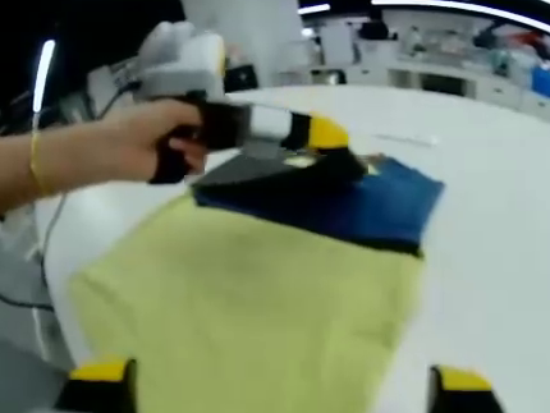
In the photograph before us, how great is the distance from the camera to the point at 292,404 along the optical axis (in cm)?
13.2

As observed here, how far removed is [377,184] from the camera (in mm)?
323

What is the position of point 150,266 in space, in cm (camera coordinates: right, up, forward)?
(-14.1, -6.5, 27.6)

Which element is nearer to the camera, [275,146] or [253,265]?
[275,146]

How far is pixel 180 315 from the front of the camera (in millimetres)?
210

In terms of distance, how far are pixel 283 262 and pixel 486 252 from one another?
0.663ft

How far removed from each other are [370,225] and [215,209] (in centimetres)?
20.0

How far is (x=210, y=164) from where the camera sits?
0.502 metres

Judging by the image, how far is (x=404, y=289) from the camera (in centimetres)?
18.8

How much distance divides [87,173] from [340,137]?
0.669 ft

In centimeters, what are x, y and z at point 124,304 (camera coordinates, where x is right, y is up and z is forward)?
(-15.5, -9.7, 23.1)

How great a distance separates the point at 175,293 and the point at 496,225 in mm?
348

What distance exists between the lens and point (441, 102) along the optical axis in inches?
27.28

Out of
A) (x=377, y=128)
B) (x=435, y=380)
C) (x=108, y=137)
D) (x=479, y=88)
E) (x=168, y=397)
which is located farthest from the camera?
(x=479, y=88)

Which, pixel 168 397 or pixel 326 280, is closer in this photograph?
pixel 168 397

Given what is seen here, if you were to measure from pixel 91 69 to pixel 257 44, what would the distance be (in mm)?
3696

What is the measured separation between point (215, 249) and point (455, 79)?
132.02 inches

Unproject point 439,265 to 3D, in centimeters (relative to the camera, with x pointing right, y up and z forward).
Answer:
(14.5, -4.8, 20.1)

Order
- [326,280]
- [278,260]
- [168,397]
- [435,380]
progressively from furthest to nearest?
1. [278,260]
2. [326,280]
3. [168,397]
4. [435,380]

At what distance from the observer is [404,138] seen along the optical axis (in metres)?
0.456

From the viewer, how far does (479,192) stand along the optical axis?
11.01 inches

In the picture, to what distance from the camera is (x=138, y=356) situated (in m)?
0.177

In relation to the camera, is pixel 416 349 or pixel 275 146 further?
pixel 275 146
